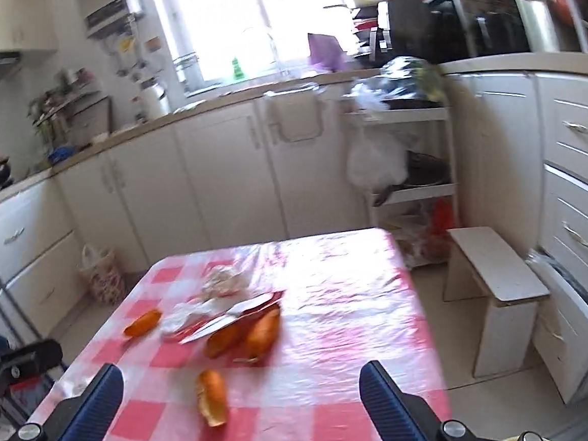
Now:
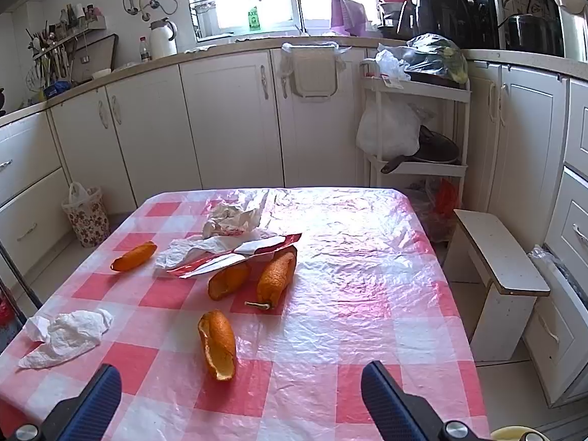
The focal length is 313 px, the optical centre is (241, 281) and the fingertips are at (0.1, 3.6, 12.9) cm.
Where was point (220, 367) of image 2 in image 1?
[214, 415]
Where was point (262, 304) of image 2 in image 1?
[249, 359]
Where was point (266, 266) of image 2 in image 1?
[253, 324]
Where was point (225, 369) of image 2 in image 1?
[218, 417]
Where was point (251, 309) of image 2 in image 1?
[240, 364]
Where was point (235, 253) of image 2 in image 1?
[227, 315]
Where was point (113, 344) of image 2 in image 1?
[129, 401]
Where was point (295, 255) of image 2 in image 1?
[280, 311]
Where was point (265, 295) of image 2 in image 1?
[253, 350]
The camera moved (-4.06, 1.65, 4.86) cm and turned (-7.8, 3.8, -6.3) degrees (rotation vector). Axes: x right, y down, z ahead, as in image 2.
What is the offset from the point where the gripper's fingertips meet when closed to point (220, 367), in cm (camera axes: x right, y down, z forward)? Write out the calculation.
Match in image 1: (214, 415)
Lens distortion: too large to triangulate
Estimated depth ≈ 24.3 cm
Right of the camera = (x − centre x) × depth ÷ focal length = (220 − 241) × 24.3 ÷ 313 = -1.6 cm
Down from the camera = (y − centre y) × depth ÷ focal length = (367 − 281) × 24.3 ÷ 313 = 6.7 cm
Offset = (right, down, depth) − fingertips = (-1.6, 6.7, 24.3) − (0.1, 3.6, 12.9) = (-1.7, 3.1, 11.4) cm
Between the fingers? no
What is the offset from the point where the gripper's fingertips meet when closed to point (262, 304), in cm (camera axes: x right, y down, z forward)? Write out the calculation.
Match in image 1: (249, 359)
Lens distortion: small
Without the rotation = (249, 359) rotated by (7.8, -3.8, 6.3) degrees = (222, 314)
Shift in x = 222 − 262 = -40 px
Pixels from centre = 222 − 241 = -19 px
Depth = (focal length × move right − pixels from centre × move ahead) ÷ shift = (313 × (-4.06) − (-19) × 4.86) ÷ (-40) = (-1270.78 − (-92.34)) ÷ (-40) = -1178.44 ÷ (-40) = 29.5 cm
Right of the camera = (x − centre x) × depth ÷ focal length = (262 − 241) × 29.5 ÷ 313 = 2.0 cm
Down from the camera = (y − centre y) × depth ÷ focal length = (304 − 281) × 29.5 ÷ 313 = 2.2 cm
Offset = (right, down, depth) − fingertips = (2.0, 2.2, 29.5) − (0.1, 3.6, 12.9) = (1.9, -1.4, 16.6) cm
Between the fingers? no
